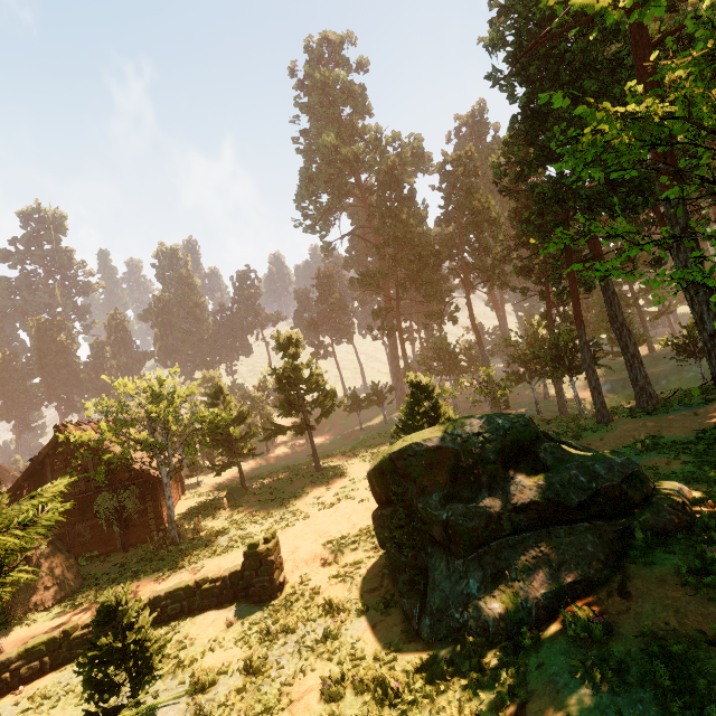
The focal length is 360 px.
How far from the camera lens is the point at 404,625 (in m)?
9.81

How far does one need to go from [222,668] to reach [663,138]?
15.0 metres

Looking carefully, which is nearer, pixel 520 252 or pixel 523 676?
pixel 523 676

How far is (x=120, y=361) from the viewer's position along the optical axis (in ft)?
251

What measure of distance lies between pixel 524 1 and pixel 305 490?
3599 centimetres

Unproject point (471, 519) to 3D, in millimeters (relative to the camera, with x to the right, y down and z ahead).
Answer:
(2862, 4075, 9023)

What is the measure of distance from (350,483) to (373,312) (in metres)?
26.0

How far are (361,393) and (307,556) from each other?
190ft

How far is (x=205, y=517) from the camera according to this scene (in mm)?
24375

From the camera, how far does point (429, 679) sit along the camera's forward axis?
7695mm

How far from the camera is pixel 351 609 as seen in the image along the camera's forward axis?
11.2 m

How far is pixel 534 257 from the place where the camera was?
3231 cm

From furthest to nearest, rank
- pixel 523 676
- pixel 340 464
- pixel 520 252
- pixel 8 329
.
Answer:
pixel 8 329 → pixel 520 252 → pixel 340 464 → pixel 523 676

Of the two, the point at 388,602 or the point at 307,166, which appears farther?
the point at 307,166

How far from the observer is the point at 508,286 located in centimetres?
4069

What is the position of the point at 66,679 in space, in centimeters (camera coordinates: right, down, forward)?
(-910, 1004, 1118)

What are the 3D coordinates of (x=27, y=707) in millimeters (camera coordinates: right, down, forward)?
(-9537, 10086, 10328)

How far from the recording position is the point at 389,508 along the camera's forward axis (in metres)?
11.3

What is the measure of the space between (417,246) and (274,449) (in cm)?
3324

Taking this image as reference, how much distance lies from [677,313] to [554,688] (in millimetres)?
97226

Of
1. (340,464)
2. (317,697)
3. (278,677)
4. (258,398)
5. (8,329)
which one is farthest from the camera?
(8,329)

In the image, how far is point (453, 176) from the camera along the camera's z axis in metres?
41.1

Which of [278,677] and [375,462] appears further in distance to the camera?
[375,462]
